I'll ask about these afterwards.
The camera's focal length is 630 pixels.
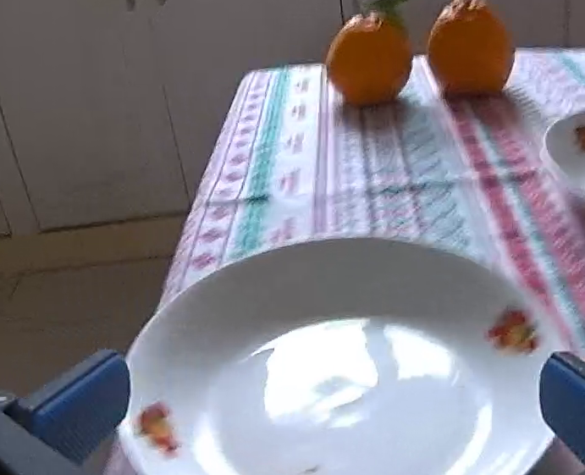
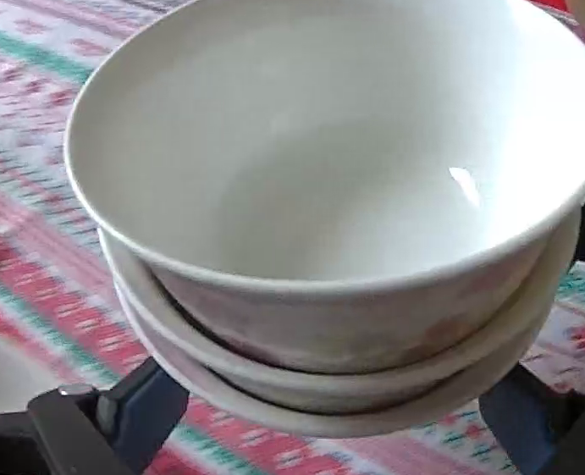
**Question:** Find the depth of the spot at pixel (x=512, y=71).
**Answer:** 13.9 cm.

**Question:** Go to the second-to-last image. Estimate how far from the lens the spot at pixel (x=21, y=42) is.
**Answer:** 115.0 cm.

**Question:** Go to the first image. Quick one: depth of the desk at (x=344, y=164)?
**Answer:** 46.5 cm.

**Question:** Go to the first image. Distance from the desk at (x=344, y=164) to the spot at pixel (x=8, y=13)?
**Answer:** 97.4 cm.

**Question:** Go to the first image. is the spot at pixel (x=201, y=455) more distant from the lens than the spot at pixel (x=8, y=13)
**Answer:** No.

